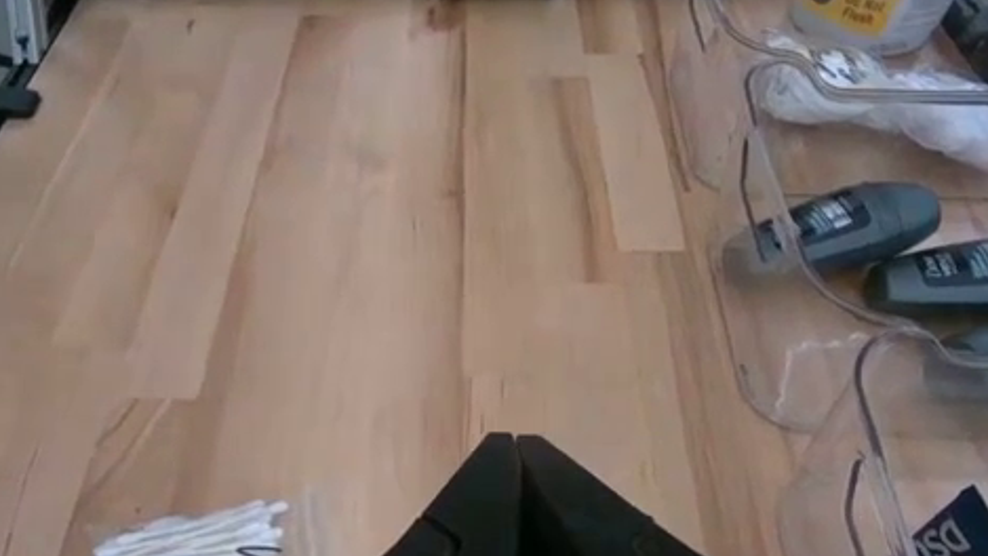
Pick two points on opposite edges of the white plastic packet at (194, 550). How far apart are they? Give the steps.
Actual size ≈ 8.0 cm
Opposite edges: (92, 555), (280, 547)
Size in pixels = sqrt((280 - 92)^2 + (555 - 547)^2) = 188 px
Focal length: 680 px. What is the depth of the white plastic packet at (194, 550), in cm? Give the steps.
Depth = focal length * actual size / size in pixels = 680 * 8.0 / 188 = 28.9 cm
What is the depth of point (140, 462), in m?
0.334
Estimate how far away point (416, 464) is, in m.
0.333
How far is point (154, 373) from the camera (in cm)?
36.4
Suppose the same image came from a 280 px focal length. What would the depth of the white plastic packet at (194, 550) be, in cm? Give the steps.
Depth = focal length * actual size / size in pixels = 280 * 8.0 / 188 = 11.9 cm
